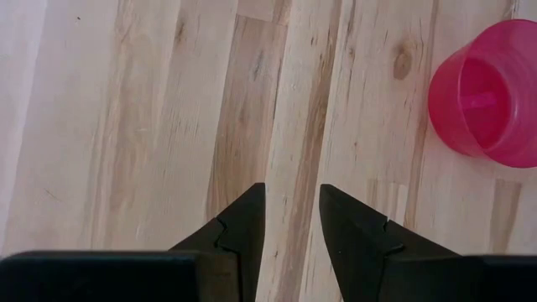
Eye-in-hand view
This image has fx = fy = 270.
Depth-wise, along the approach, the pink-red bowl at column 487, row 92 lies in front of the fingers by 16.6 centimetres.
I need to move sideways to line up with the pink-red bowl at column 487, row 92, and the move is 19.6 centimetres right.
Aligning the fingers with the pink-red bowl at column 487, row 92, as seen in the wrist camera, takes a vertical move of 2.3 centimetres up.
